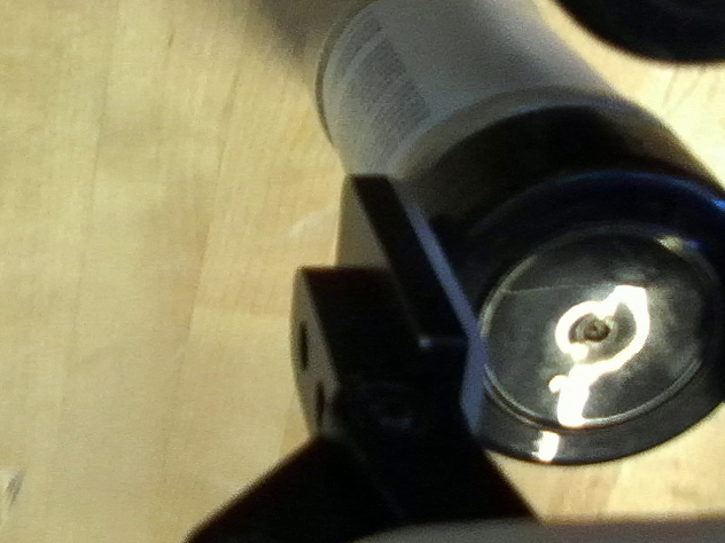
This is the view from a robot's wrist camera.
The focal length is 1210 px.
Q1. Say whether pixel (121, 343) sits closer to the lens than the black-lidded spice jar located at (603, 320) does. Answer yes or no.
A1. no

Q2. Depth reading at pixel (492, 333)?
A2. approximately 16.3 centimeters

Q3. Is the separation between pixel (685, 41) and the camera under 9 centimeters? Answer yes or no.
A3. no

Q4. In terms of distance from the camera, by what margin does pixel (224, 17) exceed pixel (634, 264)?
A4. approximately 9.4 centimeters

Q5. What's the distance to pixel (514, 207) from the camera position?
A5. approximately 15.9 centimeters

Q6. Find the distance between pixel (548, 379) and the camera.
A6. approximately 16.7 centimeters

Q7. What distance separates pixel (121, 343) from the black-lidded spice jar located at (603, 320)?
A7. approximately 15.7 centimeters

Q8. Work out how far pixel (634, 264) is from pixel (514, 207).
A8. approximately 1.7 centimeters

